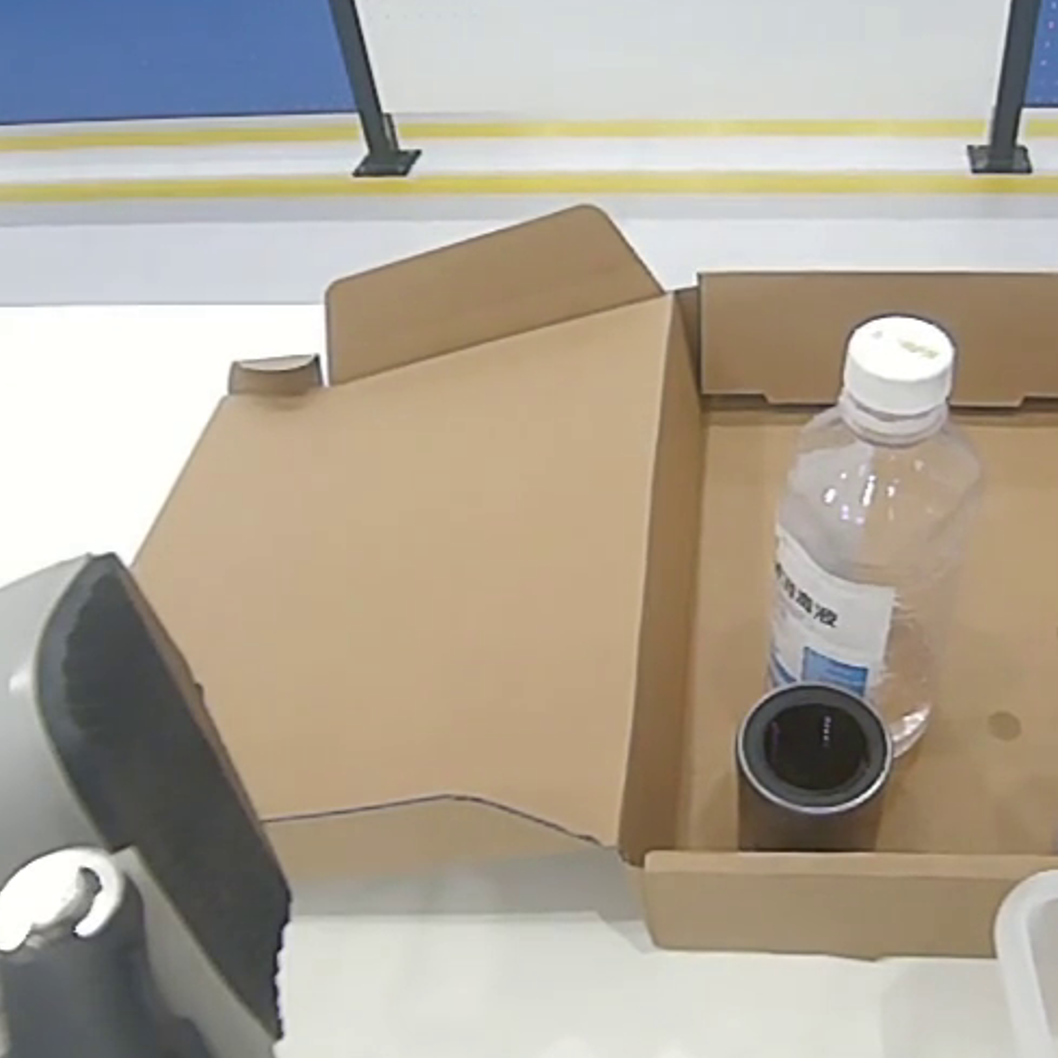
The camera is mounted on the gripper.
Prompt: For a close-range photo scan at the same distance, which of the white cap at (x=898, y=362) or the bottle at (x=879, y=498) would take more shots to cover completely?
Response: the bottle

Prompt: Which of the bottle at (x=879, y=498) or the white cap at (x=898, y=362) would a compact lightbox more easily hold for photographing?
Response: the white cap

